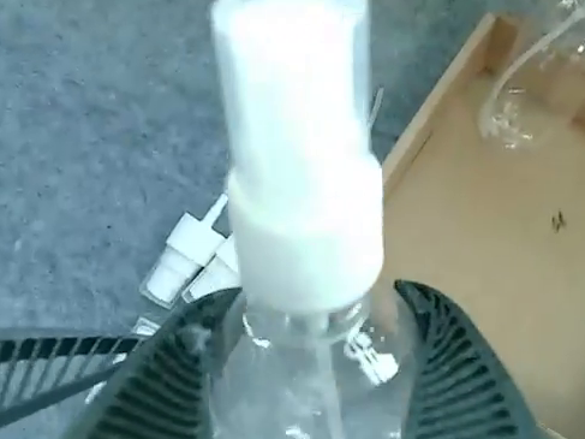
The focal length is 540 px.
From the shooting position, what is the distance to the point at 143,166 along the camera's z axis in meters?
0.279

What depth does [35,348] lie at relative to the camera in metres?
0.128

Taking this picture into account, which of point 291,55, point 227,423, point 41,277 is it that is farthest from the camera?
point 41,277

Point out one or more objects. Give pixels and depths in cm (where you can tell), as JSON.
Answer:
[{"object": "cardboard box", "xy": [566, 270], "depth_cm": 25.0}, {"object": "clear bottle", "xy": [300, 414]}]

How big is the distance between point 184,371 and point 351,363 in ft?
0.102

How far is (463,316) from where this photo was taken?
105mm

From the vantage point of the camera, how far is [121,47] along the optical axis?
298mm

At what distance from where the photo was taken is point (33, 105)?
0.292 meters

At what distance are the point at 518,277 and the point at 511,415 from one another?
0.184 meters

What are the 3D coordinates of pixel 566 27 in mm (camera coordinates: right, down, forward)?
(102, -71, 192)

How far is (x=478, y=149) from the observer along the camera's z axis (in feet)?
0.880

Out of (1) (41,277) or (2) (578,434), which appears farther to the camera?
(1) (41,277)

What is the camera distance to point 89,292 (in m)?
0.265

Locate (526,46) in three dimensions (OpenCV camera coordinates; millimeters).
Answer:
(96, -71, 214)

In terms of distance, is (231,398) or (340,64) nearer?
(340,64)

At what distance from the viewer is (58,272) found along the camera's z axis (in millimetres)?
268

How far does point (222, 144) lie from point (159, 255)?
0.063 metres
